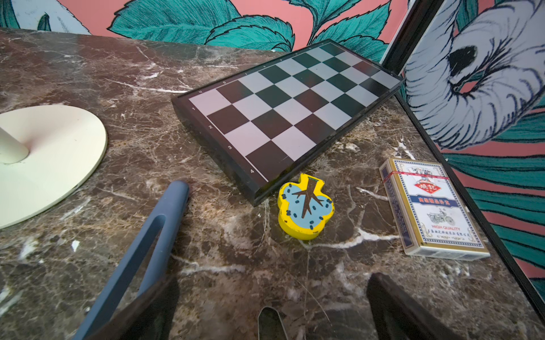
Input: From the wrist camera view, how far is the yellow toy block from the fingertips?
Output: Estimated at 8.1 centimeters.
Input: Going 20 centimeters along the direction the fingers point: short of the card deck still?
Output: no
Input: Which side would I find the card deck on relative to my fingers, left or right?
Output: My answer: right.
